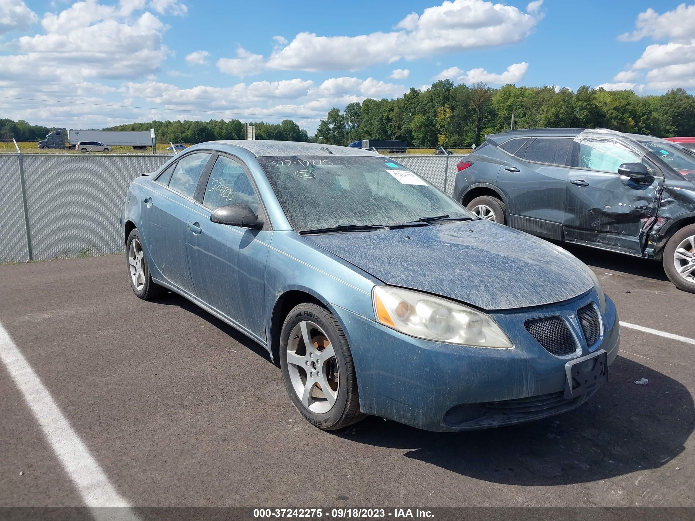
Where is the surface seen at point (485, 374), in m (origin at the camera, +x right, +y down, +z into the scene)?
(0.65, 0.54, 2.66)

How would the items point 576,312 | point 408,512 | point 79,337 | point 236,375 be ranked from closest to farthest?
point 408,512 → point 576,312 → point 236,375 → point 79,337

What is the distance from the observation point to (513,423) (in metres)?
2.79

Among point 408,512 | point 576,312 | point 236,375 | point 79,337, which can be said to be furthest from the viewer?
point 79,337

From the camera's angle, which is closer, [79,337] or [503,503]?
[503,503]

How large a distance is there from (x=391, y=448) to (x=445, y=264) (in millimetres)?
1045

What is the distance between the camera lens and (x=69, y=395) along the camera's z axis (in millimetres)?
3633

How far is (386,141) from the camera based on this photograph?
6044 cm

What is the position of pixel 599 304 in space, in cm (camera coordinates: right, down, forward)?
(145, 26, 325)

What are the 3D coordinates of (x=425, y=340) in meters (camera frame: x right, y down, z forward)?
(0.37, 0.38, 2.70)

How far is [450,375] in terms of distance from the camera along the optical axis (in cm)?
265

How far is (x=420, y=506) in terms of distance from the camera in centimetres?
258

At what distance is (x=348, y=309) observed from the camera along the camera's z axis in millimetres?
2891

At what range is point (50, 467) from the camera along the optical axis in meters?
2.84

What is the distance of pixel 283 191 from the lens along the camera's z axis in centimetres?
381

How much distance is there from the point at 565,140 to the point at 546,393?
6.13m

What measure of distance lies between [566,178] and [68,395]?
6512 millimetres

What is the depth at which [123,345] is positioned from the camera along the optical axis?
4547 millimetres

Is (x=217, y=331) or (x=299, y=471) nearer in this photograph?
(x=299, y=471)

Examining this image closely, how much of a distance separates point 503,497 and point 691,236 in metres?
5.23

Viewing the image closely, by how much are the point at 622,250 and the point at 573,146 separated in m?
1.67

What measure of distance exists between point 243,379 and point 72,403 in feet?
3.53

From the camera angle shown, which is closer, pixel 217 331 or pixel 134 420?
pixel 134 420
